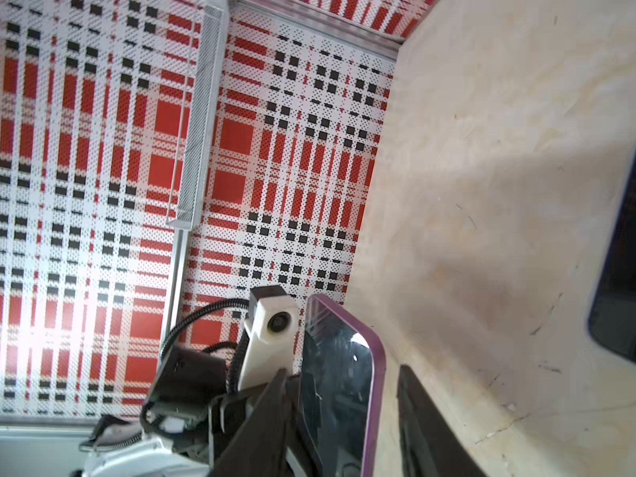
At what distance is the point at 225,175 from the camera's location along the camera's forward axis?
67.3 centimetres

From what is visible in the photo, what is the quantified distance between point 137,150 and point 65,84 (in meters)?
0.174

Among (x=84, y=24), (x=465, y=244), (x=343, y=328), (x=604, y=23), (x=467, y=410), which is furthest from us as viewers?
(x=84, y=24)

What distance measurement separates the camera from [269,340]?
23.6 cm

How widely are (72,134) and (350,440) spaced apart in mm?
798

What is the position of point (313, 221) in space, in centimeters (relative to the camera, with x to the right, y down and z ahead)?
(-0.8, -4.4, 71.6)

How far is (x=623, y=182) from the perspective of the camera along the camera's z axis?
0.145 meters

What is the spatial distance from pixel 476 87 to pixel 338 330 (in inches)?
12.48

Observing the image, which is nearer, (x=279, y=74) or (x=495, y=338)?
(x=495, y=338)

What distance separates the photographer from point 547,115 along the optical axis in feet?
0.662

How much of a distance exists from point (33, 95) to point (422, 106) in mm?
789

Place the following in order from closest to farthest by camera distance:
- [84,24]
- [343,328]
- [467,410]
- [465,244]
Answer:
[343,328]
[467,410]
[465,244]
[84,24]

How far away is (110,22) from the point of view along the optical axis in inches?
23.53

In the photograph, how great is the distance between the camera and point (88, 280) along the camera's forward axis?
0.681 m

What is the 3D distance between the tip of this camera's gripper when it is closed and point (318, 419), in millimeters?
89

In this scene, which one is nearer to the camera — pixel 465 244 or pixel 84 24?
pixel 465 244

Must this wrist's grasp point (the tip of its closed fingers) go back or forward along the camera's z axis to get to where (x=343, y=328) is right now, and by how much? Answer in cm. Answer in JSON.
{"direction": "forward", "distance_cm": 4.5}

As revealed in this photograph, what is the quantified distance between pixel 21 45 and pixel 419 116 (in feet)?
2.638

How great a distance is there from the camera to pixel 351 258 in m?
0.746

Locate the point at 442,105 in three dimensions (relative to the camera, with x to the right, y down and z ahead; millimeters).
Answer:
(181, -181, 369)

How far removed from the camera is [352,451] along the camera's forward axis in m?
0.131

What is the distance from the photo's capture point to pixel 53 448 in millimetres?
742

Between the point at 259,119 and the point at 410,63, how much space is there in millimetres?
361

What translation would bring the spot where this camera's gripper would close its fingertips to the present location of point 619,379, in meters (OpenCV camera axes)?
(0.159, 0.024, 0.040)

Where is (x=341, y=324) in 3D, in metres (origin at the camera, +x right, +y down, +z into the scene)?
(0.013, 0.043, 0.142)

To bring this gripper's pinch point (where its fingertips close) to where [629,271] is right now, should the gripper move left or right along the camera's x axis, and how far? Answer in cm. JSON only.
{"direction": "right", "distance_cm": 16.1}

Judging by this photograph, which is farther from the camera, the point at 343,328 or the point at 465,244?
the point at 465,244
